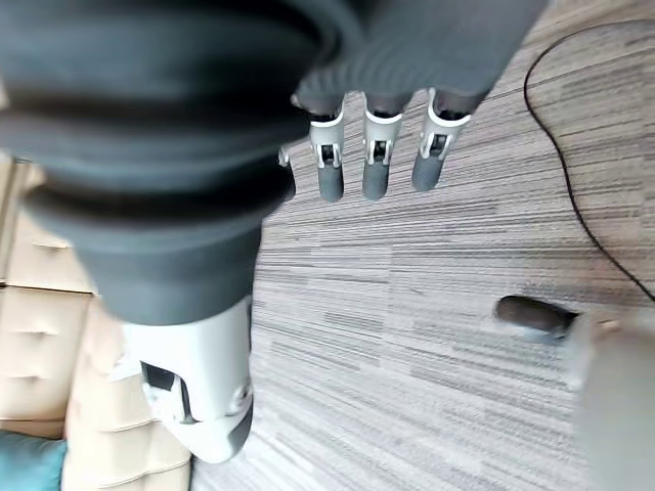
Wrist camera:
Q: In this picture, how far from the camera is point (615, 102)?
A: It's roughly 53.1 cm from the lens.
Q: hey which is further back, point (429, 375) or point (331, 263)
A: Probably point (331, 263).
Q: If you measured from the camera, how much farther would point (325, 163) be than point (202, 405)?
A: By about 2.9 cm.
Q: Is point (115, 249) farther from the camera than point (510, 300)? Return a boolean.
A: false
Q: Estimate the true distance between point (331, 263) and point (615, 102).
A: About 66.9 cm apart.
